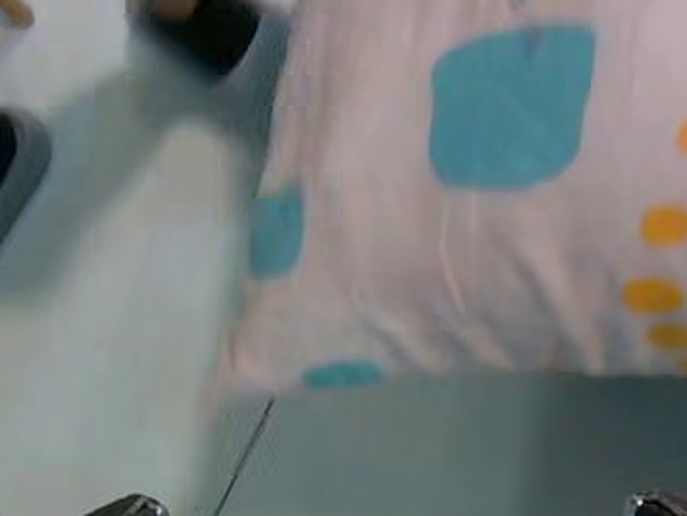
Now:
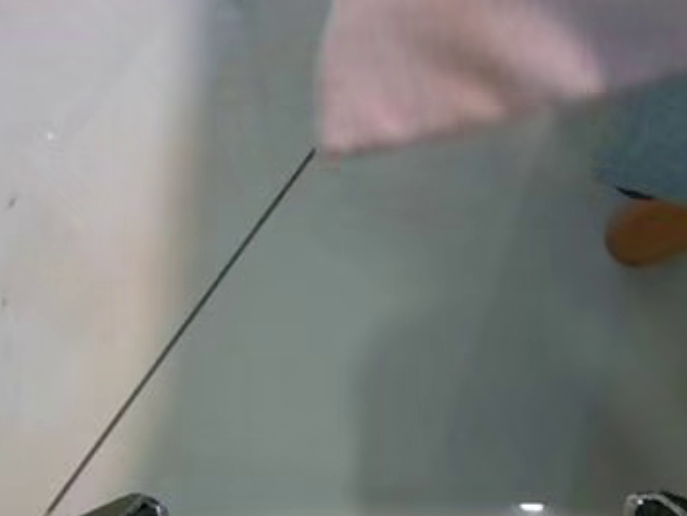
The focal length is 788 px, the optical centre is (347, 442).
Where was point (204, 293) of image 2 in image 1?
[267, 413]
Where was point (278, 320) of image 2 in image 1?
[320, 424]
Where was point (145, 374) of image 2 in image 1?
[236, 476]
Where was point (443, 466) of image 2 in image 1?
[449, 509]
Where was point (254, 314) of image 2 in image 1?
[303, 422]
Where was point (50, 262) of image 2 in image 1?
[159, 408]
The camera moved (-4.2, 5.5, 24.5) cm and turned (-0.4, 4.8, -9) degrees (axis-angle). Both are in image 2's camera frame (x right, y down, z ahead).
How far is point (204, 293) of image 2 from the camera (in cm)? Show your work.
Same point in image 1: (267, 413)
Lens distortion: small
With the camera's turn undone = (267, 413) rotated by (0.4, -4.8, 9) degrees = (206, 390)
Shift in y = 390 - 293 = 97 px
Pixels from centre = 390 - 442 = -52 px
Depth = (focal length · move down - pixels from centre · move ahead) / shift = (788 · 5.5 - (-52) · 24.5) / 97 = (4334 - (-1274)) / 97 = 5608 / 97 = 57.8 cm
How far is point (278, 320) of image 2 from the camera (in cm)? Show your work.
Same point in image 1: (320, 424)
Lens distortion: small
With the camera's turn undone = (320, 424) rotated by (0.4, -4.8, 9) degrees = (257, 409)
Shift in y = 409 - 320 = 89 px
Pixels from centre = 409 - 442 = -33 px
Depth = (focal length · move down - pixels from centre · move ahead) / shift = (788 · 5.5 - (-33) · 24.5) / 89 = (4334 - (-808.5)) / 89 = 5142.5 / 89 = 57.8 cm
